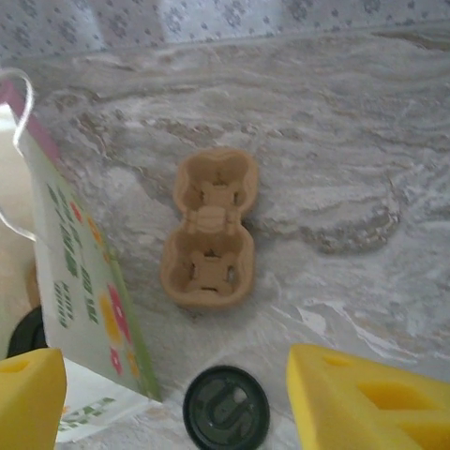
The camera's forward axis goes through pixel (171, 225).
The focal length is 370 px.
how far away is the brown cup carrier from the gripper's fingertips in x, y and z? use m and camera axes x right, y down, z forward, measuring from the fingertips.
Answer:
(0.044, -0.029, 0.343)
